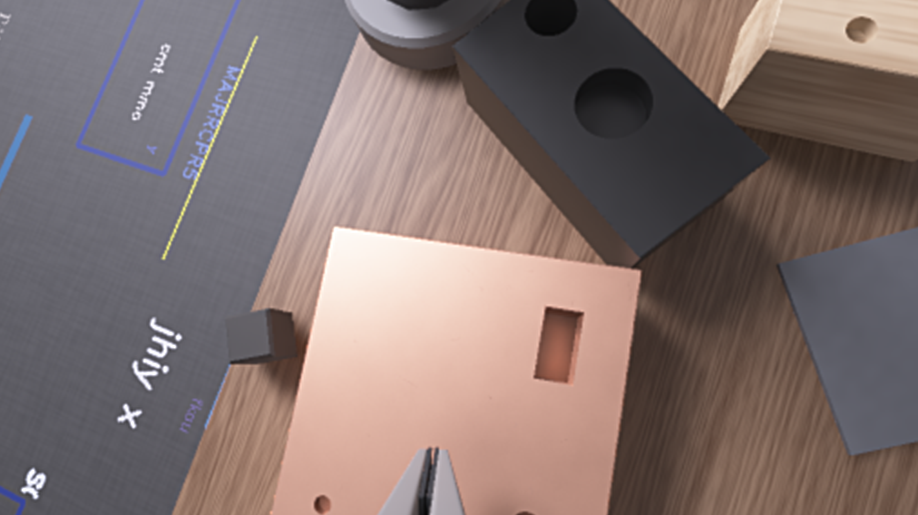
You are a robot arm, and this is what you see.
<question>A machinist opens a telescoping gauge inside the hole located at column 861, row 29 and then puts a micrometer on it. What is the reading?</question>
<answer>0.01 m</answer>
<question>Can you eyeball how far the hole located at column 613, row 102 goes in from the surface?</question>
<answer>0.01 m</answer>
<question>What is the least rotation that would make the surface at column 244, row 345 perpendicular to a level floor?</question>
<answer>90 degrees</answer>
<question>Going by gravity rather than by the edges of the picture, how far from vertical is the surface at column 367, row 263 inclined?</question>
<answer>90 degrees</answer>
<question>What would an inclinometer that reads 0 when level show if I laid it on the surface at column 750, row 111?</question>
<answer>90 degrees</answer>
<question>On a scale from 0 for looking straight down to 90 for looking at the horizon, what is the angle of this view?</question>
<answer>16 degrees</answer>
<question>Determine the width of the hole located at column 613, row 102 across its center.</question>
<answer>0.03 m</answer>
